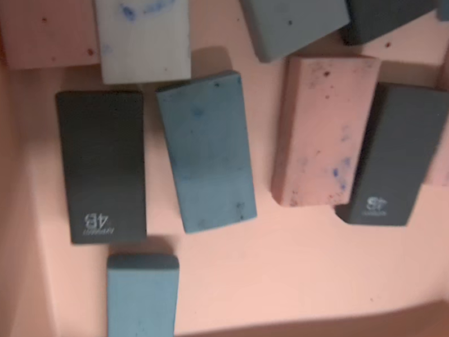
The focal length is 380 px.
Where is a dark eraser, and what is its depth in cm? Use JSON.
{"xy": [102, 147], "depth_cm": 11.1}
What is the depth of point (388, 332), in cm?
15.7
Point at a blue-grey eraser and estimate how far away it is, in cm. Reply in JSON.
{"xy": [203, 117], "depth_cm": 10.9}
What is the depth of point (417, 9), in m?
0.104
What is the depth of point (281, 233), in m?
0.139
